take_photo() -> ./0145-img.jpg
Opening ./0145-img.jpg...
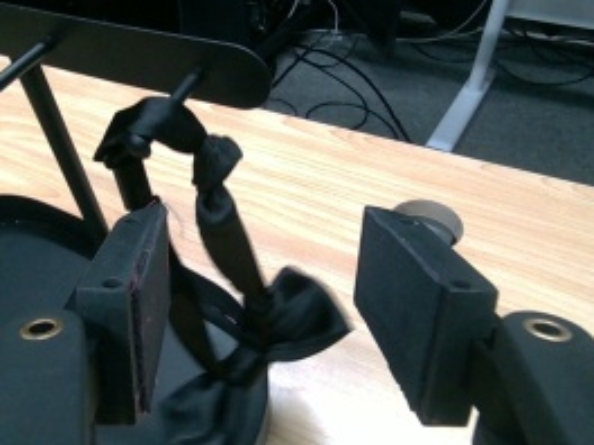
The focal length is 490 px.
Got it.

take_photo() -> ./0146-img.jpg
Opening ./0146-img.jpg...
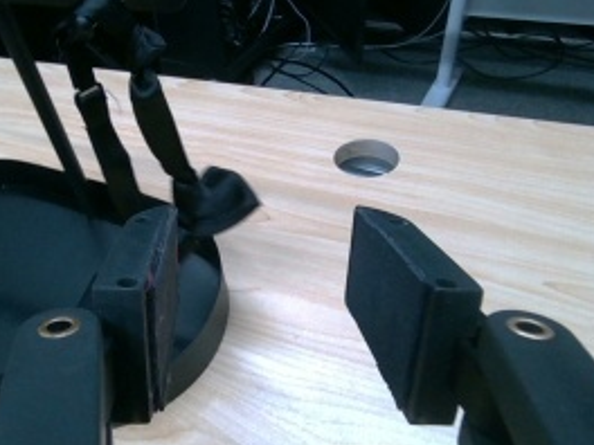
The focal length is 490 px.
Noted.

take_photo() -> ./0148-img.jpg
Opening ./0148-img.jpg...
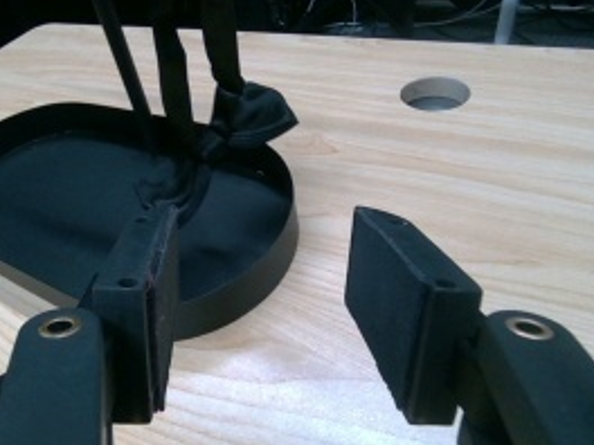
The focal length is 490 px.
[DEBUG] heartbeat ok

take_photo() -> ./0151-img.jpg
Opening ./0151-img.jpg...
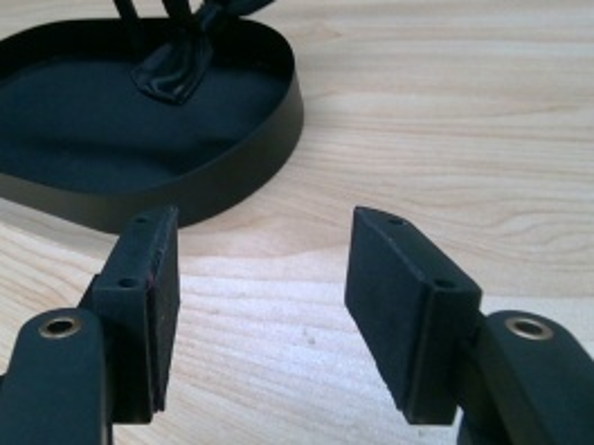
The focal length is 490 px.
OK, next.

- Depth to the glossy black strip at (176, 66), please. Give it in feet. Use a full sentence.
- In camera coordinates, the glossy black strip at (176, 66) has a depth of 0.8 ft.
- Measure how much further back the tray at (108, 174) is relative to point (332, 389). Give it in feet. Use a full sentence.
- The offset in depth of the tray at (108, 174) relative to point (332, 389) is 0.3 ft.
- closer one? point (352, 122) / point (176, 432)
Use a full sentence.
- Weighing point (352, 122) against point (176, 432) for camera distance, the nearer is point (176, 432).
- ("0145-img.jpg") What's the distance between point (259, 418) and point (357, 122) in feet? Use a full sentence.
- The direct distance between point (259, 418) and point (357, 122) works out to 4.6 ft.
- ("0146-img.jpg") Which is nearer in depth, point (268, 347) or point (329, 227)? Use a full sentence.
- Of the two, point (268, 347) and point (329, 227), the one nearest the camera is point (268, 347).
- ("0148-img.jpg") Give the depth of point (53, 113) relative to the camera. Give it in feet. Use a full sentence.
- Along the camera's viewing axis, point (53, 113) is 1.3 ft out.
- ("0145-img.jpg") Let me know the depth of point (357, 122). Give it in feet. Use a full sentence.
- The camera is separated from point (357, 122) by 5.1 ft.
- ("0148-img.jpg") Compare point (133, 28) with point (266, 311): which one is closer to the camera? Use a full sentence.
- Of point (266, 311) and point (133, 28), the one nearer the lens is point (266, 311).
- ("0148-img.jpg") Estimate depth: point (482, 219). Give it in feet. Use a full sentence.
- Point (482, 219) sits 1.0 ft from the camera.
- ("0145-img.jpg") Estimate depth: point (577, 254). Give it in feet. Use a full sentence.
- Looking through the camera, point (577, 254) is about 1.1 ft away.
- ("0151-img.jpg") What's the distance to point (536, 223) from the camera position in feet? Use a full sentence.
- Point (536, 223) sits 0.7 ft from the camera.
